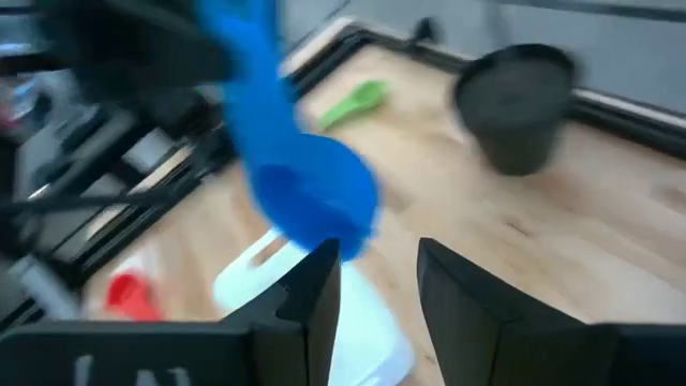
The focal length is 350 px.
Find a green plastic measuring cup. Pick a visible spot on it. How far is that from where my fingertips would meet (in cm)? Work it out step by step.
Where the fingertips would meet: pixel (379, 253), depth ≈ 10.9 cm
Green plastic measuring cup: pixel (368, 95), depth ≈ 59.4 cm
Forward = object depth - fingertip depth = 59.4 - 10.9 = 48.5 cm
Right of the fingertips ≈ 2.8 cm
Down from the fingertips ≈ -18.9 cm
Distance = sqrt(forward^2 + right^2 + down^2) = sqrt(48.5^2 + 2.8^2 + (-18.9)^2) = 52.1 cm
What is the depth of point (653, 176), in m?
0.318
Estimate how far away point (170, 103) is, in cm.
62.8
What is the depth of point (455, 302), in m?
0.076
